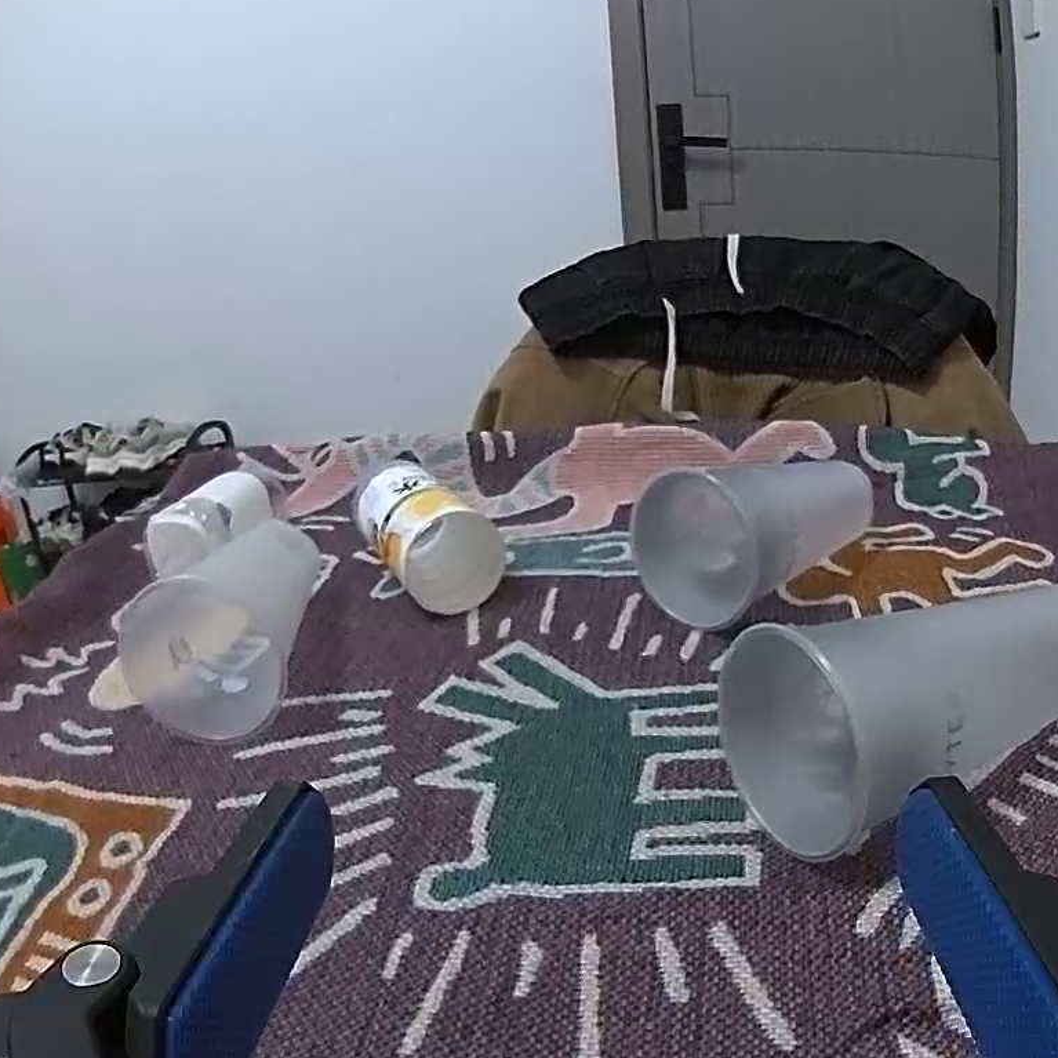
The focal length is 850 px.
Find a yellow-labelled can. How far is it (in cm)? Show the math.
Pixel: (432, 541)
Edges: (392, 576), (465, 502)
Size in the image = sqrt((465 - 392)^2 + (576 - 502)^2) = 104 px
Actual size ≈ 5.7 cm
Distance from the camera = focal length * actual size / size in the image = 850 * 5.7 / 104 = 46.6 cm
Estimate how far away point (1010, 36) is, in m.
1.439
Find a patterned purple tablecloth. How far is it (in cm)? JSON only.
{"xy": [570, 996], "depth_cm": 24.4}
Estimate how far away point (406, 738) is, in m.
0.373
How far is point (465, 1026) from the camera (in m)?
0.234
